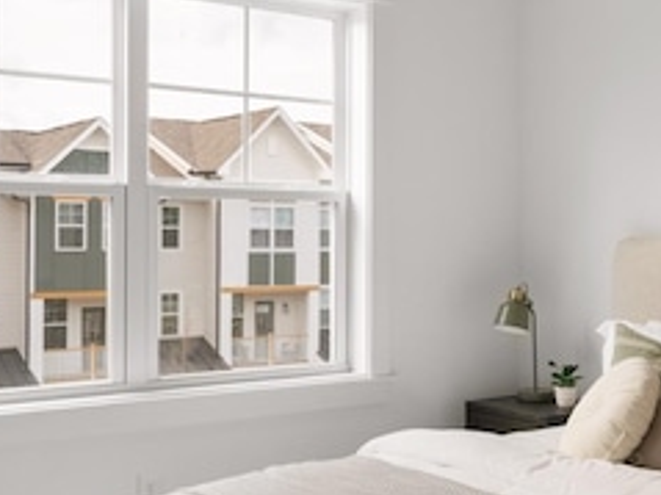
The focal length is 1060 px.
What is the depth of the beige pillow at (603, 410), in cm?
308.2
